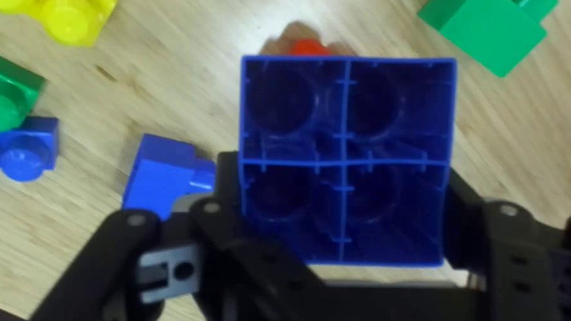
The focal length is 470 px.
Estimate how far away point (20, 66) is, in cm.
29.8
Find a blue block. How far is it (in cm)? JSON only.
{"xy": [356, 216], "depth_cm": 15.8}
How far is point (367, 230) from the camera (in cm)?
15.3
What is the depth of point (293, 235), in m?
0.148
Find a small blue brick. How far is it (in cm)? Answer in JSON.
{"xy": [169, 175], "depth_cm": 32.3}
